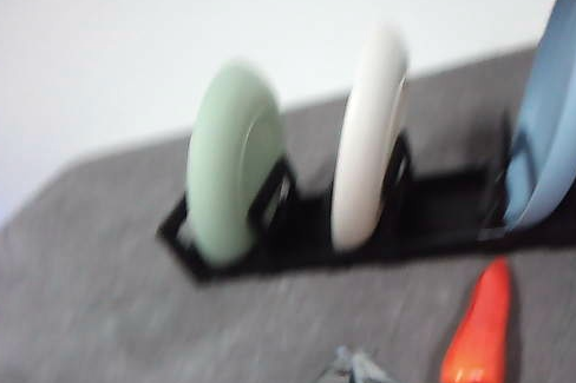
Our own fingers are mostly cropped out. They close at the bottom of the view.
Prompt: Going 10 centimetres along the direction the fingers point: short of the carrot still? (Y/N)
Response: Y

